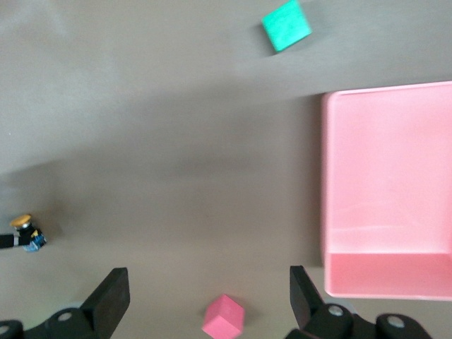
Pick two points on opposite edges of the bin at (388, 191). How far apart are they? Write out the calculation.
True size ~ 33.0 cm
Edge pixels: (386, 87), (386, 297)
Apparent size = 297 - 87 = 210 px
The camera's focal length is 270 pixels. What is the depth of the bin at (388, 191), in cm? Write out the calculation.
Depth = focal length * true size / apparent size = 270 * 33.0 / 210 = 42.4 cm
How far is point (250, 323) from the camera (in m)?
0.63
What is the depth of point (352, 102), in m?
0.43
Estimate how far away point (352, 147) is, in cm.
45.4
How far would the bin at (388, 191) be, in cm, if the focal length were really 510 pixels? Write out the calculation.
Depth = focal length * true size / apparent size = 510 * 33.0 / 210 = 80.1 cm
